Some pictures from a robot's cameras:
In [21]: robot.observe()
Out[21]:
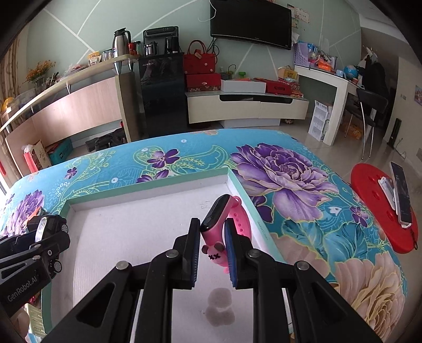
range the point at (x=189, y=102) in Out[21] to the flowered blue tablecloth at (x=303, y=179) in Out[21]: 112.9 centimeters
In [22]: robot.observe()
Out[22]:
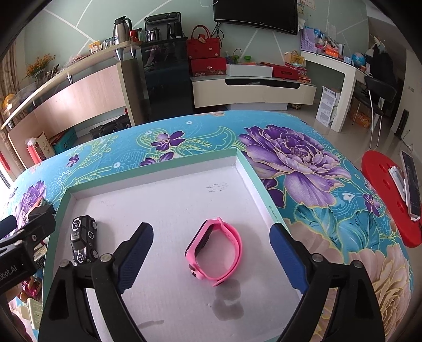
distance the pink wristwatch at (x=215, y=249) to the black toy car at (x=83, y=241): 15.6 centimeters
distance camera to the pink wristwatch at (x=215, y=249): 15.7 centimeters
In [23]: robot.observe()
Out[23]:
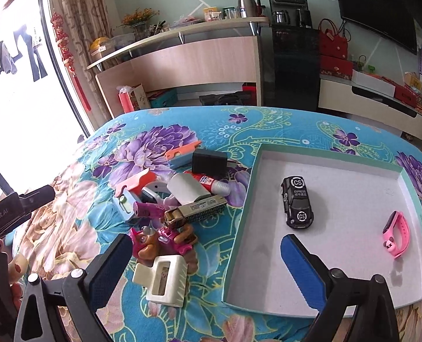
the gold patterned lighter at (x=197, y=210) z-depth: 19.6 centimeters
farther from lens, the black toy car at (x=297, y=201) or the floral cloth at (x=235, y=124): The floral cloth
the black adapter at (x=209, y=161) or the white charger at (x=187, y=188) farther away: The black adapter
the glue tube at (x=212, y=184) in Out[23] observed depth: 24.6 centimeters
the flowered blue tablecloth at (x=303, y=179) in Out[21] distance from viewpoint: 26.3 centimeters
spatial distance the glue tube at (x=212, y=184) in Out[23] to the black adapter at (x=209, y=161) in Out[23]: 3.5 centimeters
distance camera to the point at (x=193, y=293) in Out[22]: 12.6 centimeters
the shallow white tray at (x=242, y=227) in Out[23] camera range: 18.6 centimeters
